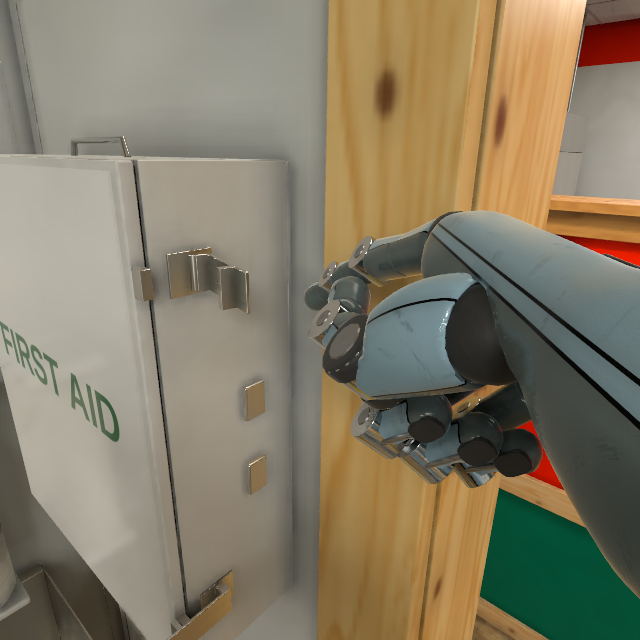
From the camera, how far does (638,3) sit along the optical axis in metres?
2.991

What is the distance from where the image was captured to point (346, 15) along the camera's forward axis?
25.2 cm

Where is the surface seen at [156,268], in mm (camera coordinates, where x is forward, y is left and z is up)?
(270, 97, 30)

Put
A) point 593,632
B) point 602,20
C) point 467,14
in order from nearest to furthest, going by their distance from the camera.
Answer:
1. point 467,14
2. point 593,632
3. point 602,20

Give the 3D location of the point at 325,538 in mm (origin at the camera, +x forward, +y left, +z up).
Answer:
(382, -5, -183)

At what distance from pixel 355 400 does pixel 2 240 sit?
337 mm

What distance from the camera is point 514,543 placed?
1.687 metres

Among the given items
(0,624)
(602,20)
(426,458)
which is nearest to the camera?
(426,458)

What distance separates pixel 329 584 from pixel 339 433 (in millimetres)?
155

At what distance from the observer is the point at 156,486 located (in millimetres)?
310

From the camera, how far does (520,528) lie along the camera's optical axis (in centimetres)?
165.5

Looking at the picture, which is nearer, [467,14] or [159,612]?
[467,14]

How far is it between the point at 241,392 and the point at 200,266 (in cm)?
11.0

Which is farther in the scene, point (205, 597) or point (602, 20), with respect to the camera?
point (602, 20)

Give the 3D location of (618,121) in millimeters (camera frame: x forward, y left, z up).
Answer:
(3526, -2301, 1530)

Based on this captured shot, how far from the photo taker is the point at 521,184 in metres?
0.293

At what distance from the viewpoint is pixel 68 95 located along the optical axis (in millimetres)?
530

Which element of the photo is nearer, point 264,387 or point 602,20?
point 264,387

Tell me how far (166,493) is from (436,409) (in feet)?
0.800

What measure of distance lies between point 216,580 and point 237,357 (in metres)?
0.193

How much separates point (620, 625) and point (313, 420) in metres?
1.752

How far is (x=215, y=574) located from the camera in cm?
37.5

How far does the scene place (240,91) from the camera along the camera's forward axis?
13.66 inches
